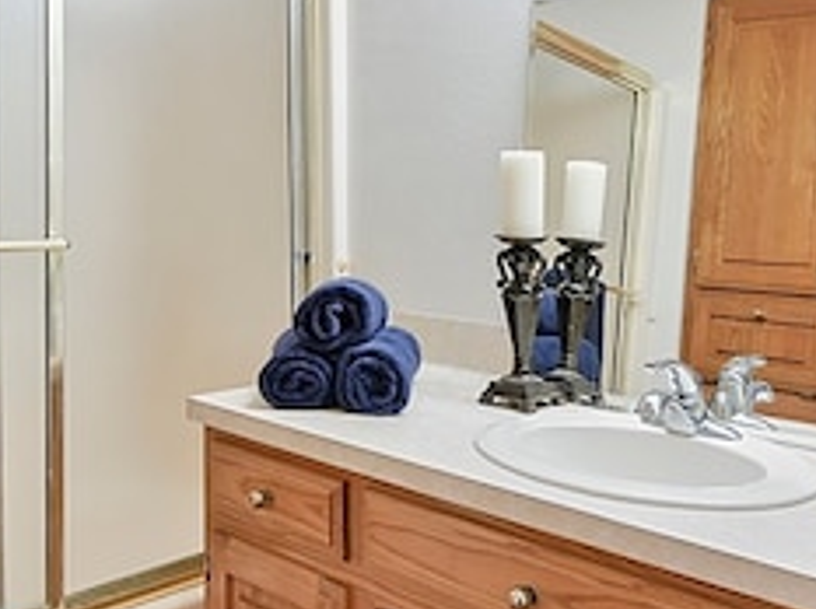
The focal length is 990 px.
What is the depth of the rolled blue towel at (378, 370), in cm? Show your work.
Edges: (386, 326), (386, 416)
True span: about 15.4 cm
Span in pixels = 416 - 326 = 90 px
Distance = focal length * true span / span in pixels = 990 * 15.4 / 90 = 169.4 cm
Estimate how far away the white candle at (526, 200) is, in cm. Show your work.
Edges: (523, 148), (523, 241)
True span: about 17.0 cm
Span in pixels = 241 - 148 = 93 px
Distance = focal length * true span / span in pixels = 990 * 17.0 / 93 = 181.0 cm
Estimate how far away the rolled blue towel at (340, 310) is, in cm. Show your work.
Edges: (292, 315), (389, 315)
True span: about 17.4 cm
Span in pixels = 389 - 292 = 97 px
Distance = focal length * true span / span in pixels = 990 * 17.4 / 97 = 177.6 cm
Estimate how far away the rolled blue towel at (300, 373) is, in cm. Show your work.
Edges: (291, 327), (291, 410)
True span: about 14.6 cm
Span in pixels = 410 - 327 = 83 px
Distance = focal length * true span / span in pixels = 990 * 14.6 / 83 = 174.1 cm
